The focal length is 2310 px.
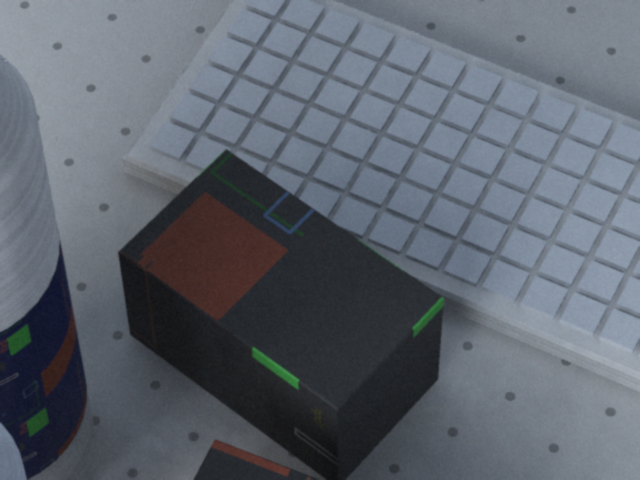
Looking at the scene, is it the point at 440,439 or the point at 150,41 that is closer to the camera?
the point at 440,439

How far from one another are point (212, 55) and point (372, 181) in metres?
0.106

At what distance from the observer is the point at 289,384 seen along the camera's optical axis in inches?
37.49

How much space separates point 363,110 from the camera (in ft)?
3.561

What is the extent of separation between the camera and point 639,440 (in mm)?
1007

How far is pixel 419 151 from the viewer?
42.35 inches

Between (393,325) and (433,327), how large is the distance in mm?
26

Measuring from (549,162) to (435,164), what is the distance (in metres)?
0.053

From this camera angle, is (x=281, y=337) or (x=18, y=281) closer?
(x=18, y=281)

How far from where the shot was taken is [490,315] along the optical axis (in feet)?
3.373

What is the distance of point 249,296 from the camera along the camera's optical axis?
0.967 metres

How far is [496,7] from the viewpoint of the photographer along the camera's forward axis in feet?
3.743

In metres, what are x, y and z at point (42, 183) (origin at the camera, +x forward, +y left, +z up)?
(0.832, 0.100, 0.020)

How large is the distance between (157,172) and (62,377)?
0.175m

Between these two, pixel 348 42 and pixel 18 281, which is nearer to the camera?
pixel 18 281

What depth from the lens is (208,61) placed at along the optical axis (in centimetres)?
110.4

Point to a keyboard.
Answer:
[425, 167]

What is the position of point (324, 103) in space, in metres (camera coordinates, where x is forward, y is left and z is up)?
(1.088, -0.002, 0.064)
